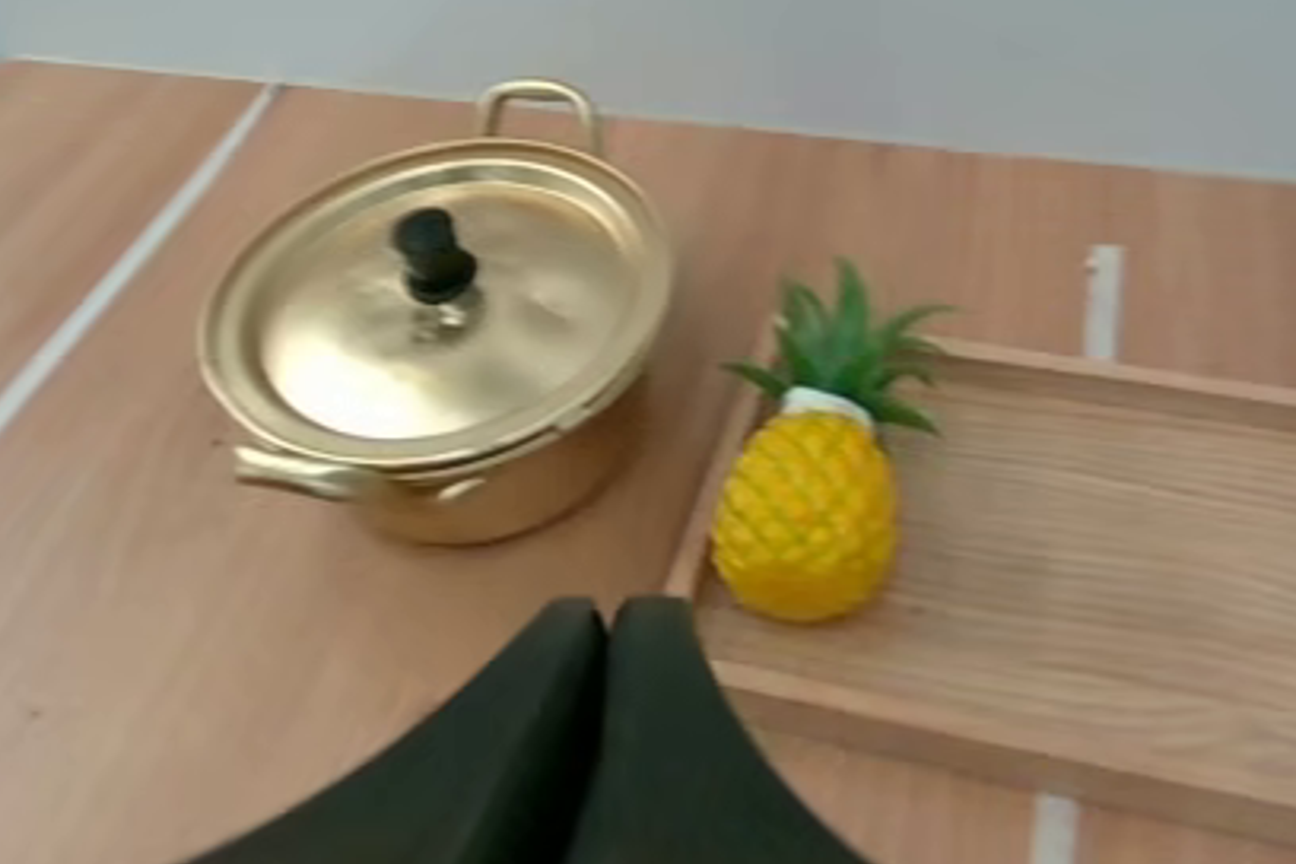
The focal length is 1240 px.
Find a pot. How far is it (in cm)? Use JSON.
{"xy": [430, 338], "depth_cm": 43.8}
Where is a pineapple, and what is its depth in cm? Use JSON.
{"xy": [811, 497], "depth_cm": 38.6}
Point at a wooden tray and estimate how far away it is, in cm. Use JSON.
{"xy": [1211, 605], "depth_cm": 41.2}
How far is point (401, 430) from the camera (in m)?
0.405
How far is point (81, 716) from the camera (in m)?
0.421
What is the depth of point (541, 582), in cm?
44.8
